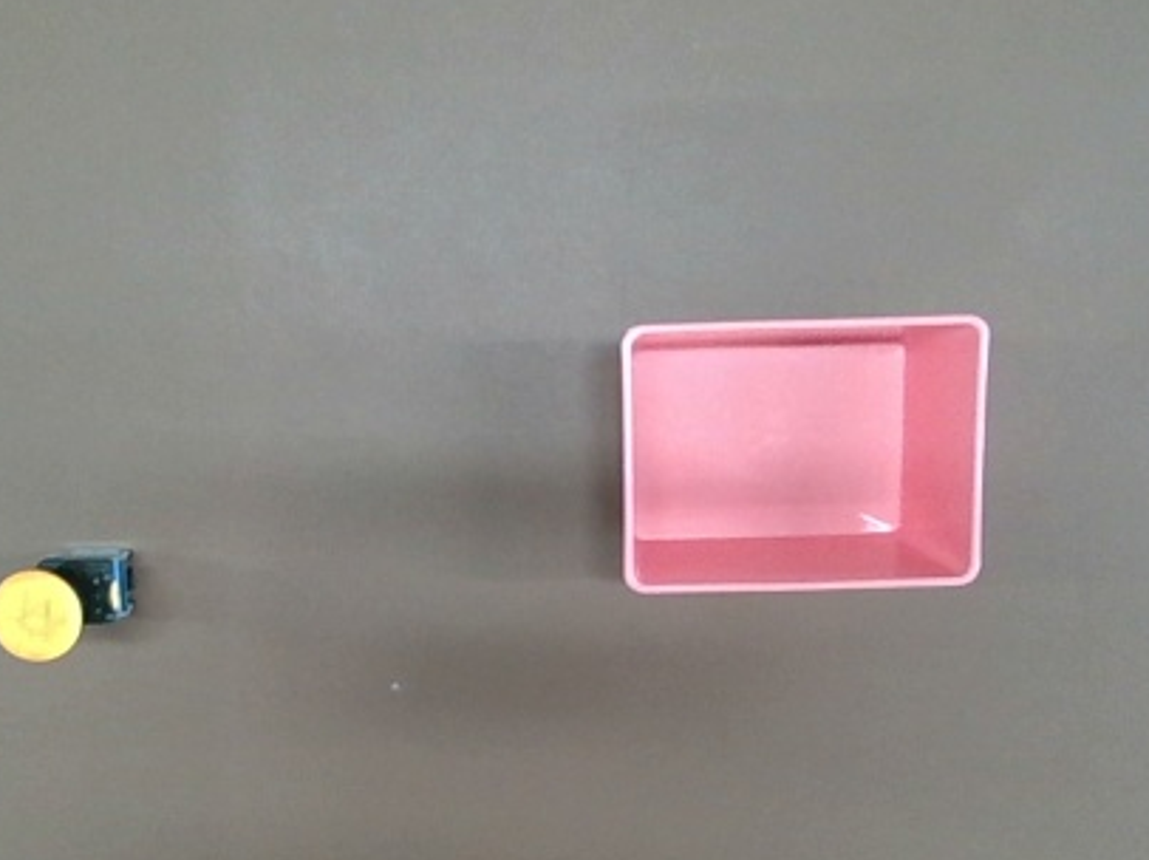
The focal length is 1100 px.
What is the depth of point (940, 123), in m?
0.484
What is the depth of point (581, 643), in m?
0.529
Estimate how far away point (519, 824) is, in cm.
54.4
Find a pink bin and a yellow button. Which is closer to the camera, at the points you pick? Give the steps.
Pink bin: pixel (805, 454), depth ≈ 50.9 cm
Yellow button: pixel (38, 615), depth ≈ 45.4 cm
Compare the depths: 45.4 < 50.9
Closer to the camera: yellow button
